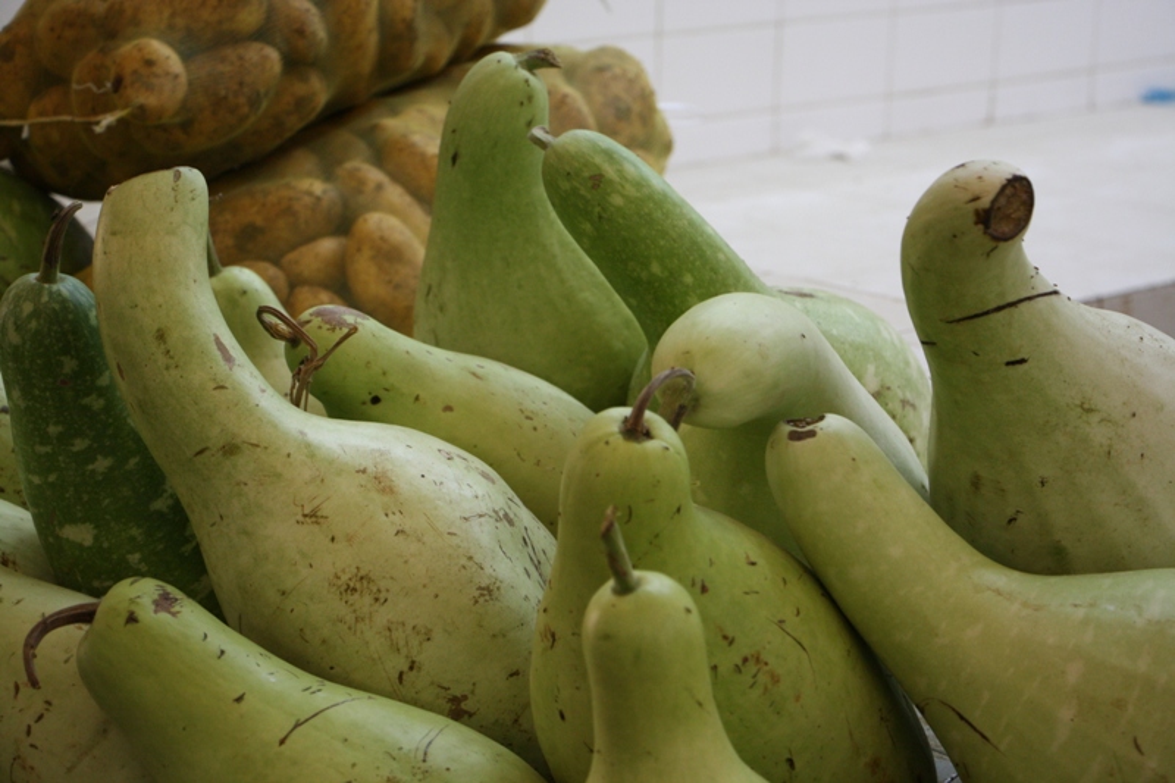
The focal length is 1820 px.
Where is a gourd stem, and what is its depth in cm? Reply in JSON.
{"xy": [295, 340], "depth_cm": 93.9}
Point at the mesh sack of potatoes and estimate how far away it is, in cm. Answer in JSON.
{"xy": [389, 178], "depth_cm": 144.3}
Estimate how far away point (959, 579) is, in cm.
79.0
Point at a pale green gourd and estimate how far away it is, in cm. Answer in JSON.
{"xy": [319, 494], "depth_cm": 82.4}
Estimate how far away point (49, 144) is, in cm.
139.8
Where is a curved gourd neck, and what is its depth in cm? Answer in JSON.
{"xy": [176, 319], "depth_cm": 83.4}
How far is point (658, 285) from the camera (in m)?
0.972
